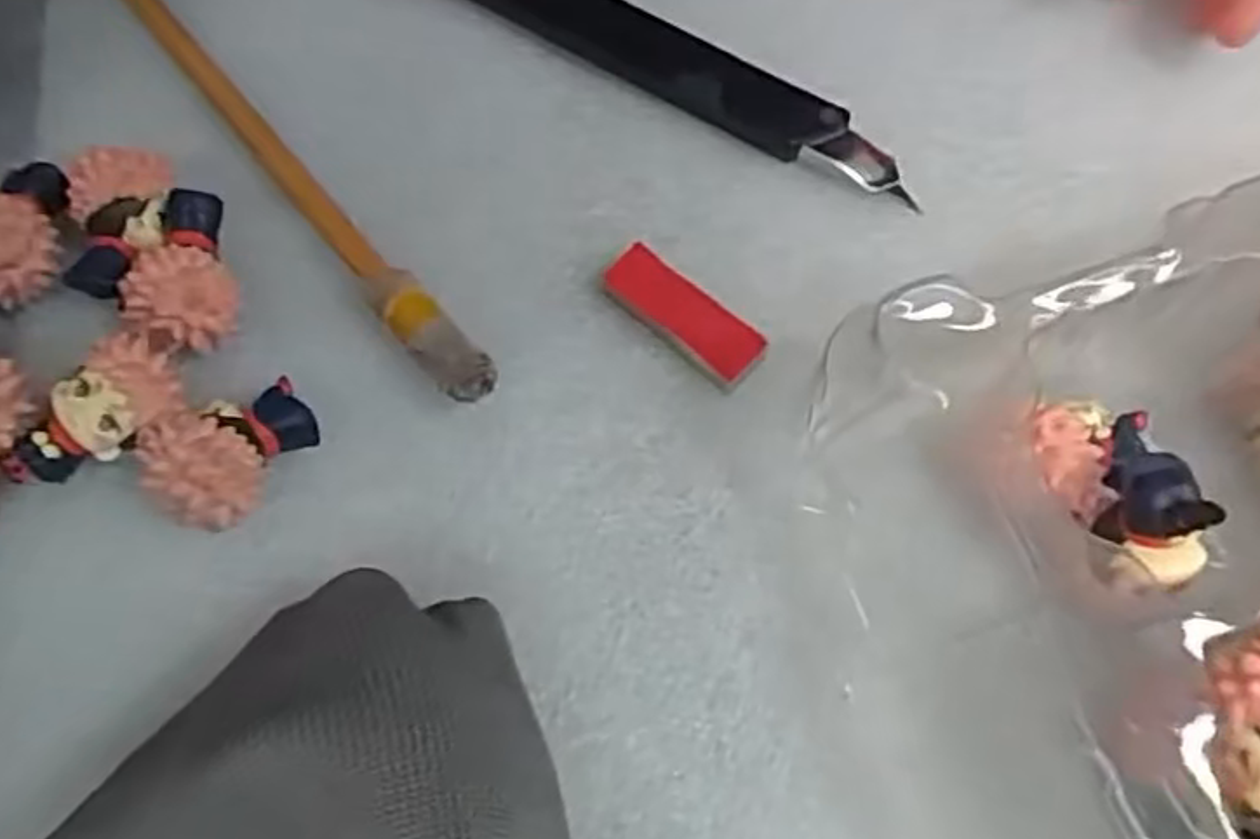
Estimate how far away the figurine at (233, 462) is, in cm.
17.9
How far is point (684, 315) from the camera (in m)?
0.20
